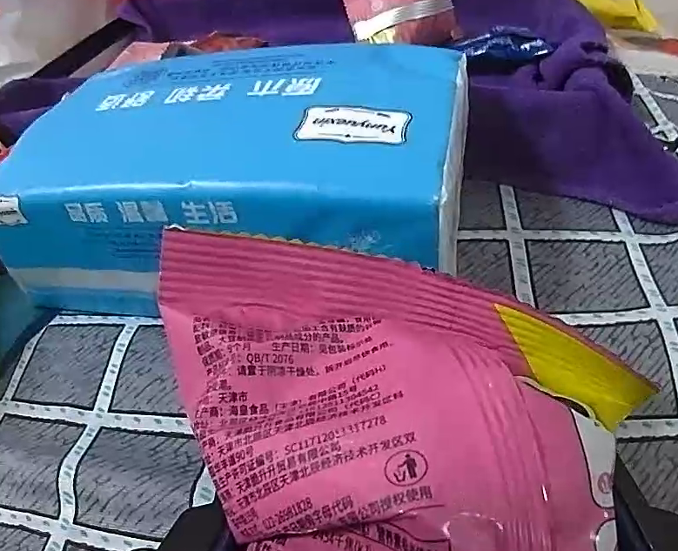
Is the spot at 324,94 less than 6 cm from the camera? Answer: nope
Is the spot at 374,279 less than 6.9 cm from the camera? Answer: nope
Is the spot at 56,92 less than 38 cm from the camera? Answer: yep
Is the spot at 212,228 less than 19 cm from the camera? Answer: yep
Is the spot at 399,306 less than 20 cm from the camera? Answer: yep
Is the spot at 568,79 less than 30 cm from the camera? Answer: yep
